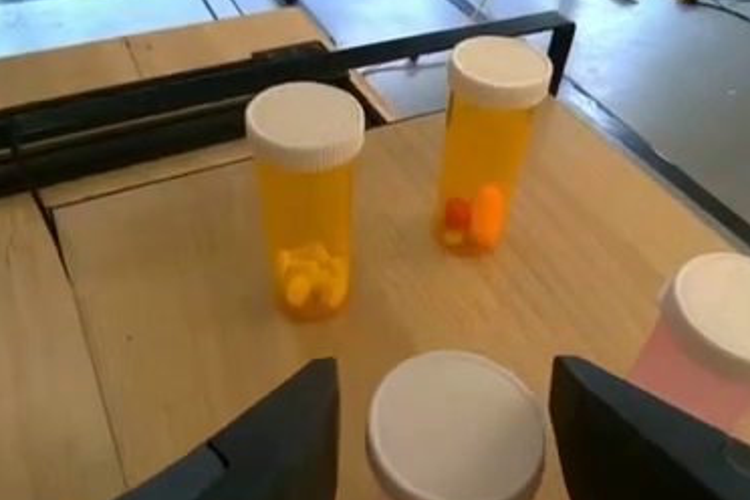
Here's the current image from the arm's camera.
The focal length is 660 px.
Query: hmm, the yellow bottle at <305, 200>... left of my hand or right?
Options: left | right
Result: left
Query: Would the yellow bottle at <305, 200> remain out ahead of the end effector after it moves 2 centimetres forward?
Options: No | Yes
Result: Yes
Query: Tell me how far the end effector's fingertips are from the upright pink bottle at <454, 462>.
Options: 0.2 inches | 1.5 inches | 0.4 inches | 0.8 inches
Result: 0.8 inches
